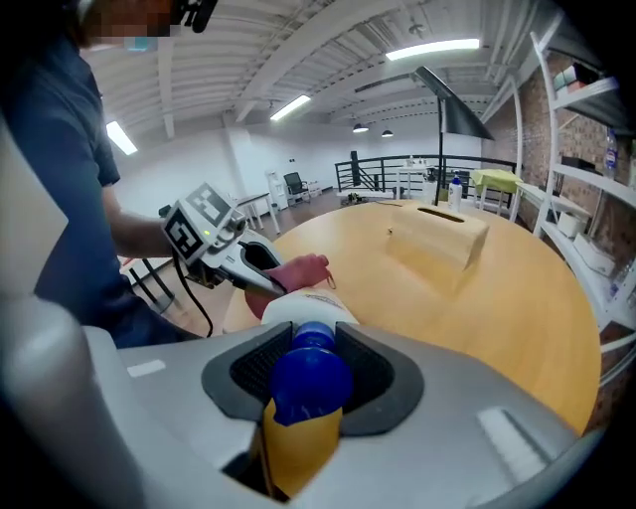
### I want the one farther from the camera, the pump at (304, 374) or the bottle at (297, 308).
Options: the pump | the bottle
the bottle

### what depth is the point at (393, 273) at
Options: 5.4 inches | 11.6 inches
11.6 inches

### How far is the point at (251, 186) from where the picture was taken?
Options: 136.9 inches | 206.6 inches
136.9 inches

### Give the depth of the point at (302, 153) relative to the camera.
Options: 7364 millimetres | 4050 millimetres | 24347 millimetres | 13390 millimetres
4050 millimetres

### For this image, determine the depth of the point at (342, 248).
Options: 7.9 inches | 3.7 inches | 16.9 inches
16.9 inches

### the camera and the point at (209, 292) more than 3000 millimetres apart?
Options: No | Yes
No

